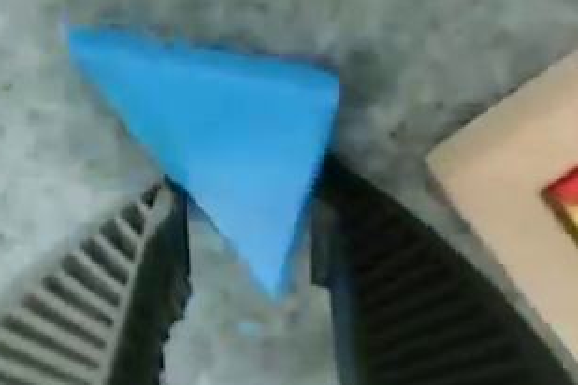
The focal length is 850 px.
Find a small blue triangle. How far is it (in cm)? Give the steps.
Position in the image: (234, 126)
Edge pixels: (165, 172), (294, 62)
Size in pixels = √((294 − 165)² + (172 − 62)²) = 170 px
Real size ≈ 2.2 cm
Distance from the camera = focal length × real size / size in pixels = 850 × 2.2 / 170 = 11.0 cm
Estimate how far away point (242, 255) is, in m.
0.11
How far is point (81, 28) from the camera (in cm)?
11.0
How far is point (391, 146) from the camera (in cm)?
11.8
